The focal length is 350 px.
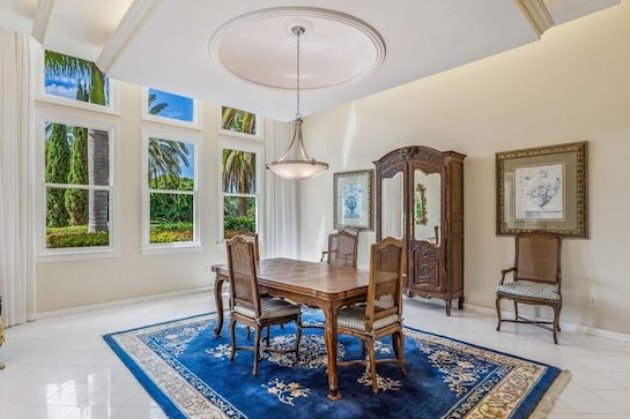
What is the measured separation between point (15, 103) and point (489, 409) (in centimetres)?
534

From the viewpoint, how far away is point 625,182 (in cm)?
352

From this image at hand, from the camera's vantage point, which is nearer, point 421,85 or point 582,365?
point 582,365

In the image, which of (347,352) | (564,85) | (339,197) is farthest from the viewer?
(339,197)

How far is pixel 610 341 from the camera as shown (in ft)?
11.6

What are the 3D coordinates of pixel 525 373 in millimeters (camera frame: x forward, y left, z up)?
(2786, -1645, -1287)

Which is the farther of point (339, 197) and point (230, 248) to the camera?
point (339, 197)

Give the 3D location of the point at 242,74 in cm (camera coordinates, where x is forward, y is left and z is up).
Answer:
(396, 82, 151)

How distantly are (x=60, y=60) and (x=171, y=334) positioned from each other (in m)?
3.63

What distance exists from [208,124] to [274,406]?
4522 millimetres

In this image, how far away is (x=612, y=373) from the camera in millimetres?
2827

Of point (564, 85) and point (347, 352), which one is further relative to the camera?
point (564, 85)

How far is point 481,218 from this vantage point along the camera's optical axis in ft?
14.9

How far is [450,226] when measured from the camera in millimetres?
4434

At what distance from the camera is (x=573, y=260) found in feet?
12.5

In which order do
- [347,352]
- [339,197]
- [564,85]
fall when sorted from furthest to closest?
[339,197], [564,85], [347,352]

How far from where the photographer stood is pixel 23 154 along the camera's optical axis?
155 inches

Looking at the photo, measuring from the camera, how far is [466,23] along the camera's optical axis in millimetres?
2952

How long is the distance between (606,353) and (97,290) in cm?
563

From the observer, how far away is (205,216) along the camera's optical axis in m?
5.60

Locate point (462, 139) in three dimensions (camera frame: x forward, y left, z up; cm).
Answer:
(469, -194, 92)

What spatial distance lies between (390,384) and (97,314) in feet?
12.1

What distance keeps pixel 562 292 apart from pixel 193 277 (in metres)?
4.89
